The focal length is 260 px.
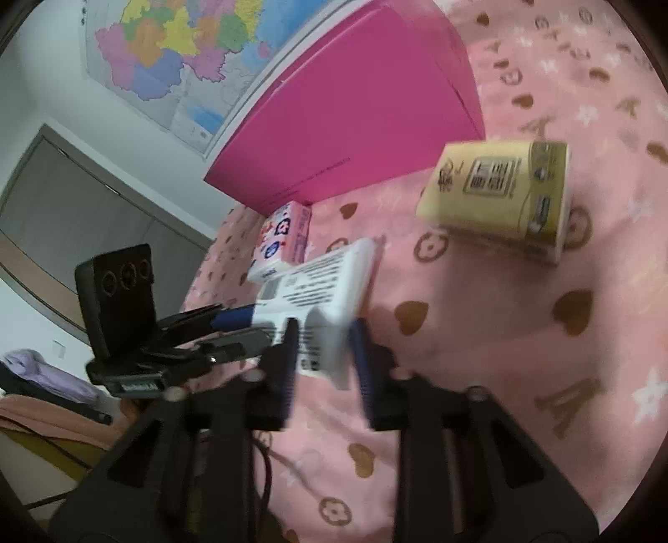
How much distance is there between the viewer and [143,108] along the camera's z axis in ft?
1.869

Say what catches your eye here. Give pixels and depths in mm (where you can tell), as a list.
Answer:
- map (188,50)
- yellow pack (497,196): 86 mm

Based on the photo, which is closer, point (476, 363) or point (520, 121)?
point (476, 363)

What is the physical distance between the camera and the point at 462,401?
0.206 feet

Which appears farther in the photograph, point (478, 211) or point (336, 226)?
point (336, 226)

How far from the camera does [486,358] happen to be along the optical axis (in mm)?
88

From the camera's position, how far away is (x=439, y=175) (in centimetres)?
11.9

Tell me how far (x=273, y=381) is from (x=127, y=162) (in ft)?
4.996

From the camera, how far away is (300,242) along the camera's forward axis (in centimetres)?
23.6

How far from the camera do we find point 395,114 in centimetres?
13.4

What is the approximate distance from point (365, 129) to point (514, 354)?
157 mm

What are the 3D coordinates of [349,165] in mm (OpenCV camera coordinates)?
(20, -79, 196)

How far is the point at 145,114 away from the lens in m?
0.595

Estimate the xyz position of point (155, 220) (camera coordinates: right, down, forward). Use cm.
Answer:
(-101.3, -25.8, 128.0)

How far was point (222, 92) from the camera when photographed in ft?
1.528

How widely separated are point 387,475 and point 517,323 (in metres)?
0.087

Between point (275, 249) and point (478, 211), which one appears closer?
point (478, 211)

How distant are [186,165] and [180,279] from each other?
78.8 centimetres
